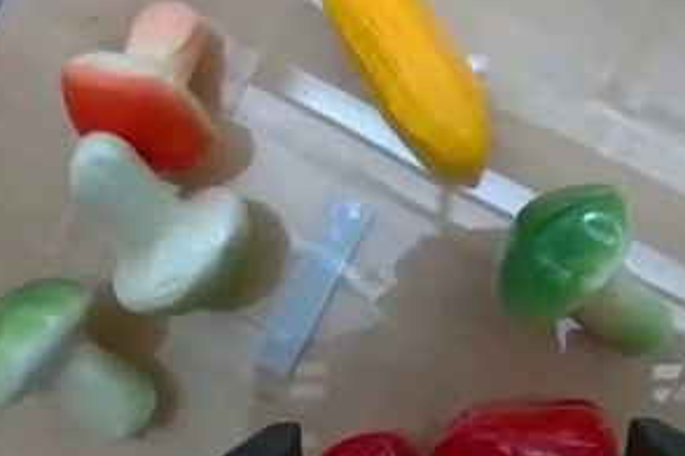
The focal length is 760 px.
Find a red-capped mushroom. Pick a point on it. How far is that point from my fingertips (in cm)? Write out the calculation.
Where the fingertips would meet: at (470, 454), depth ≈ 10.9 cm
Red-capped mushroom: at (129, 99), depth ≈ 13.6 cm
Ahead = object depth − fingertip depth = 13.6 − 10.9 = 2.7 cm
Right of the fingertips ≈ -5.9 cm
Down from the fingertips ≈ -5.9 cm
Total distance = √(ahead² + right² + down²) = √(2.7² + (-5.9)² + (-5.9)²) = 8.8 cm
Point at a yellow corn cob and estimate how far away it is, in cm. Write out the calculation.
Position in the image: (426, 83)
Opposite edges: (357, 60), (431, 11)
Span in pixels = √((431 − 357)² + (60 − 11)²) = 89 px
Real span ≈ 1.7 cm
Distance = focal length × real span ÷ span in pixels = 760 × 1.7 ÷ 89 = 14.5 cm
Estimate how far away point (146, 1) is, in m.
0.163
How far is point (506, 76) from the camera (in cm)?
15.6
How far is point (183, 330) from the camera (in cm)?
16.4
